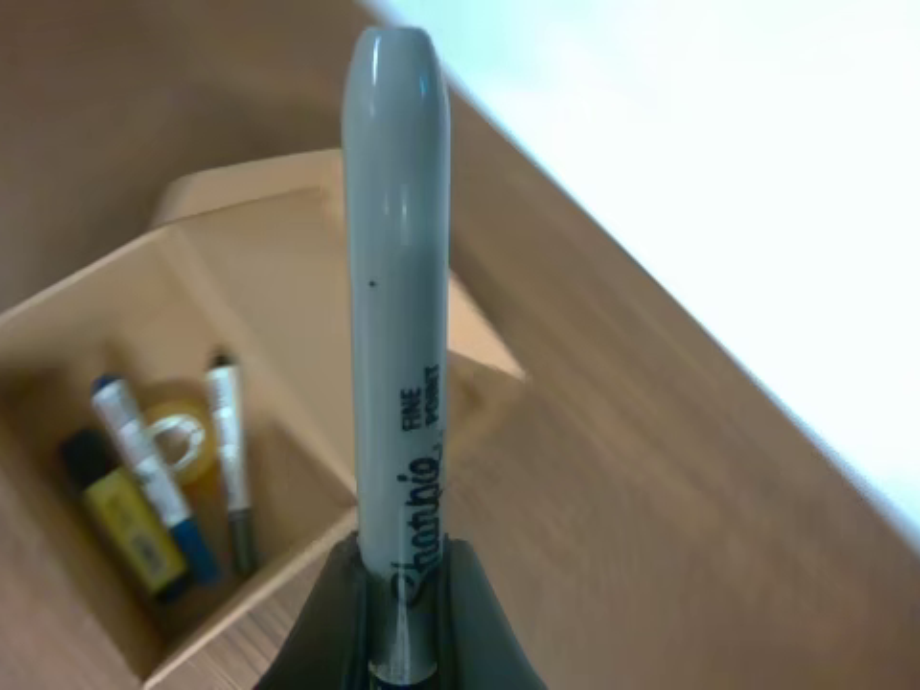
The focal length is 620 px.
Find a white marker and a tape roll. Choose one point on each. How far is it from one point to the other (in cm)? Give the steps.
White marker: at (397, 114), depth ≈ 6.5 cm
Tape roll: at (179, 428), depth ≈ 41.0 cm
Gap in the image plane ≈ 17.0 cm
Depth gap = 41.0 − 6.5 = 34.5 cm
Distance = √(gap in the image plane² + depth gap²) = √(17.0² + 34.5²) = 38.5 cm
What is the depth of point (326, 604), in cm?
7.1
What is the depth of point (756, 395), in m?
0.520
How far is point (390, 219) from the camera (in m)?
0.069
